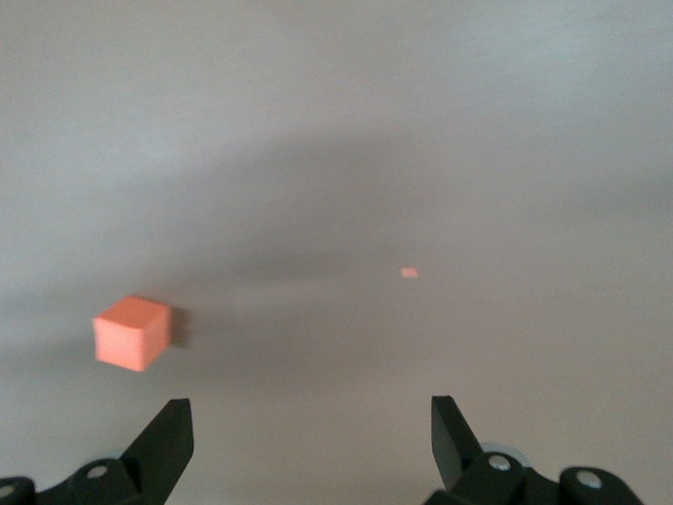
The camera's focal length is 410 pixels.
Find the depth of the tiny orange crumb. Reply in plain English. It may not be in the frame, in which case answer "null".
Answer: From the viewpoint of this photo, the tiny orange crumb is 45.2 centimeters away.
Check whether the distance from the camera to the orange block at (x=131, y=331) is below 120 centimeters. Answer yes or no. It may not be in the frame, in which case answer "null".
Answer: yes
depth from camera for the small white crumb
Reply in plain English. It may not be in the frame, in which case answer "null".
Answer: null
